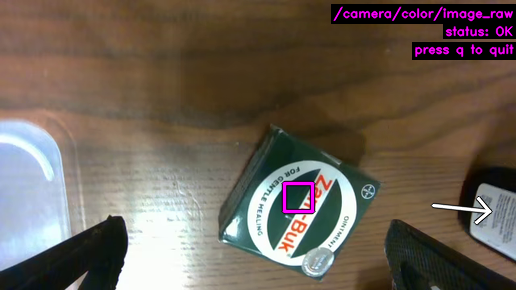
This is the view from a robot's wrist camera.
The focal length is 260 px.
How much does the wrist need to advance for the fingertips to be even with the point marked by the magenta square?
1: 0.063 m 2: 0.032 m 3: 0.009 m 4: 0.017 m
2
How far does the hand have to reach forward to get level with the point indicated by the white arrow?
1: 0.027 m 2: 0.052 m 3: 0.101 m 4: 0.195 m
2
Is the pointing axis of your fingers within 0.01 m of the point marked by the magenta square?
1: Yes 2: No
2
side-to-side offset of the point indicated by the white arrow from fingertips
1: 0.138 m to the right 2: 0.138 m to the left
1
